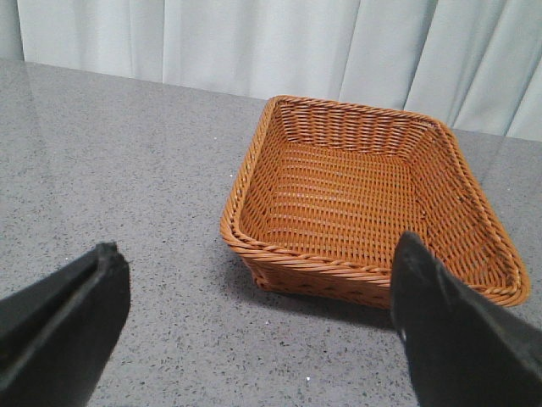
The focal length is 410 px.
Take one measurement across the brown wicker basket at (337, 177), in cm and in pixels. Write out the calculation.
Real span ~ 24.2 cm
Opposite edges: (233, 186), (501, 224)
Span in pixels = sqrt((501 - 233)**2 + (224 - 186)**2) = 271 px
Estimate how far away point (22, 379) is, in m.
0.07
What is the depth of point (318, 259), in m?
0.30
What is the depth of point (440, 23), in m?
0.64
